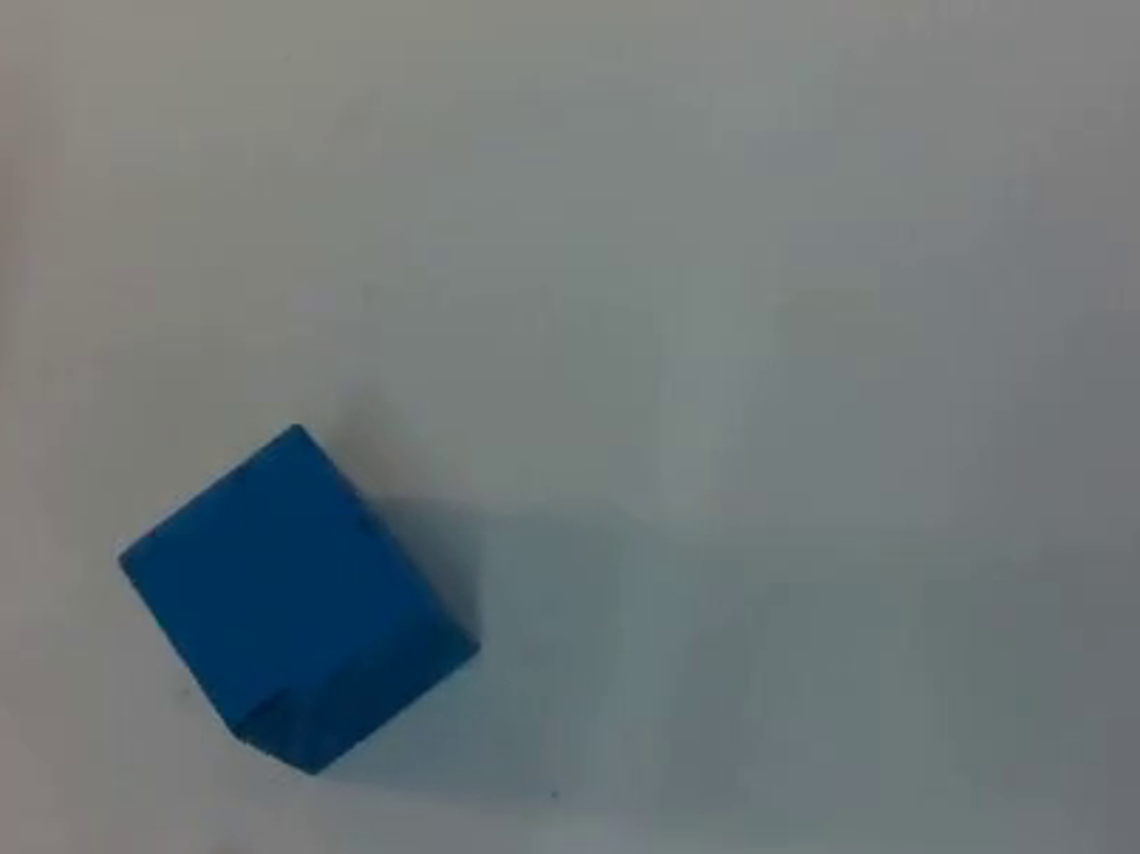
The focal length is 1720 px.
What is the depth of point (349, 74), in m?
0.45
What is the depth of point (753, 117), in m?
0.43
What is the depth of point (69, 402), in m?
0.44
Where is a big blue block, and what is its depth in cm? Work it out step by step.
Pixel: (301, 617)
Edges: (204, 490), (380, 722)
Span in pixels = sqrt((380 - 204)**2 + (722 - 490)**2) = 291 px
Actual span ~ 6.5 cm
Distance from the camera = focal length * actual span / span in pixels = 1720 * 6.5 / 291 = 38.4 cm
